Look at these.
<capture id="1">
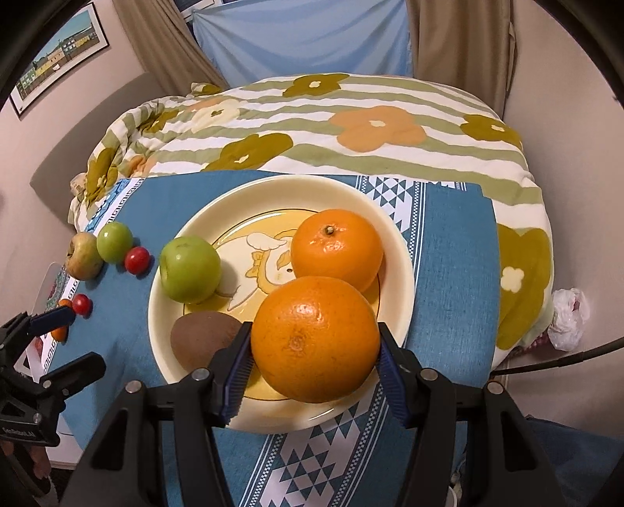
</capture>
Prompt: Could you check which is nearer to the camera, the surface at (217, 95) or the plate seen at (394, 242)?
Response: the plate seen at (394, 242)

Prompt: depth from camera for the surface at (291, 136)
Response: around 613 mm

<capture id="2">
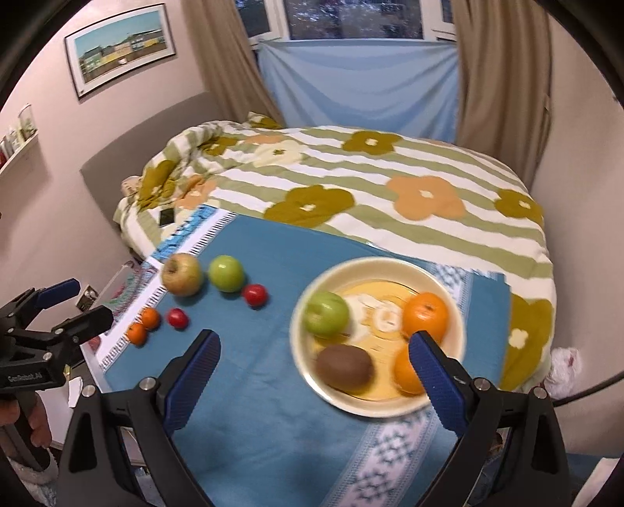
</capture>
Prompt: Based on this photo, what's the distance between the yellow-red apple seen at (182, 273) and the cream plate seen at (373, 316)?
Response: around 278 mm

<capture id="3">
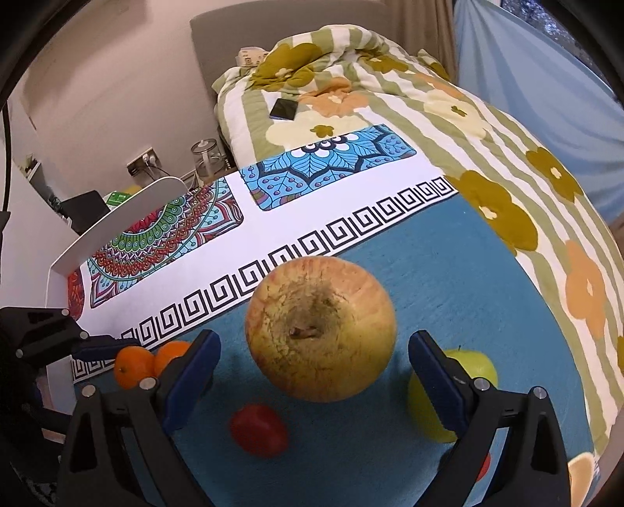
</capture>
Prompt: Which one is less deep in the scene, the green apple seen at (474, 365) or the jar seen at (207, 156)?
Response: the green apple

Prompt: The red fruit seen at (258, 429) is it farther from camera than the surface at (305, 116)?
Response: no

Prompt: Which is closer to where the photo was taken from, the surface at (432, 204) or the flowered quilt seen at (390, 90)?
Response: the surface at (432, 204)

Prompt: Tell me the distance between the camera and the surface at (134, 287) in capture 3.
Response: around 168 mm

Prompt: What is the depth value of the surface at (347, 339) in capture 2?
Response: around 276 mm

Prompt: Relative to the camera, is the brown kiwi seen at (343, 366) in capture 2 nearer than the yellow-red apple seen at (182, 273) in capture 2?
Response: yes

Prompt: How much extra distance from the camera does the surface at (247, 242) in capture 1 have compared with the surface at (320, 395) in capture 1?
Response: around 122 mm

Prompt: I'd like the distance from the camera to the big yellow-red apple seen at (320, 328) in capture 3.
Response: around 93 mm

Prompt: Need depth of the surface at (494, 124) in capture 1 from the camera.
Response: around 516 mm

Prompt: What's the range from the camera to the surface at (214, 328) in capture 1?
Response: around 135 mm

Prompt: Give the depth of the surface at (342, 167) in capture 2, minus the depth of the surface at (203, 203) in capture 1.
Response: 637 mm

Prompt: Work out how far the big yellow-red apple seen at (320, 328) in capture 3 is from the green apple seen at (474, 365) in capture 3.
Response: around 78 mm

